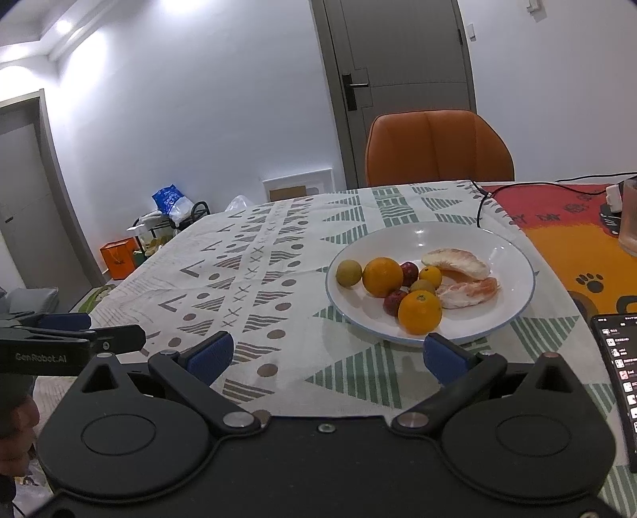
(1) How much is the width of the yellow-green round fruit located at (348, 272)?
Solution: Best guess: 25 mm.
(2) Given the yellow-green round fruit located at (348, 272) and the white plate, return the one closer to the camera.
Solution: The yellow-green round fruit sits closer.
